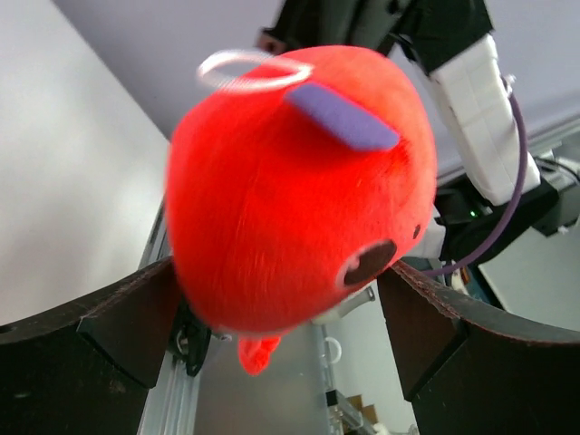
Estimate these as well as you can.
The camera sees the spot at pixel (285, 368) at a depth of 0.655 m.
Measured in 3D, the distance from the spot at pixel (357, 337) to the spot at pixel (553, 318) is 1.298 m.
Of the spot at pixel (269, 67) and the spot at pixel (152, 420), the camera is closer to the spot at pixel (269, 67).
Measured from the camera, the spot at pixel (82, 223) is 0.356 m away.
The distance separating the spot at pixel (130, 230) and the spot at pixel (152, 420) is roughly 0.207 m.
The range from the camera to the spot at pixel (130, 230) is 0.420 m.
